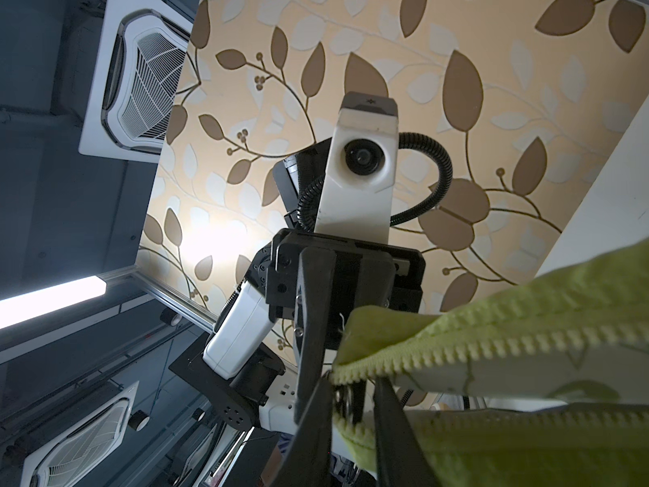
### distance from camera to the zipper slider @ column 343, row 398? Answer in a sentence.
Measured from the camera, the zipper slider @ column 343, row 398 is 98 mm away.

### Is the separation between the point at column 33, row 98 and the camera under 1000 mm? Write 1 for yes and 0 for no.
0

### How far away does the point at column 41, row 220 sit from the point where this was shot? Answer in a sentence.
Seen from the camera, the point at column 41, row 220 lies at a depth of 2489 mm.

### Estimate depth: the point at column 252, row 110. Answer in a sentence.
The depth of the point at column 252, row 110 is 691 mm.

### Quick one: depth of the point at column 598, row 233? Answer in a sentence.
The point at column 598, row 233 is at a depth of 372 mm.

